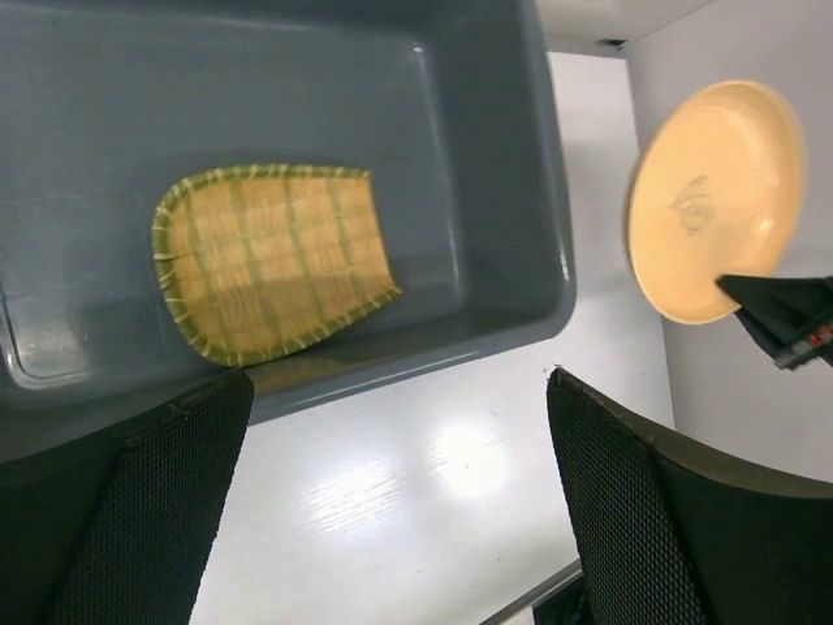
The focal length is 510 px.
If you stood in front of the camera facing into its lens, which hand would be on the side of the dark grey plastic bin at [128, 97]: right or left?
Right
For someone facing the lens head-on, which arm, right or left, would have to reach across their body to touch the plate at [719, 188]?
Right
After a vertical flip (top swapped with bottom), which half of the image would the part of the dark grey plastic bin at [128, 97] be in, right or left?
Left
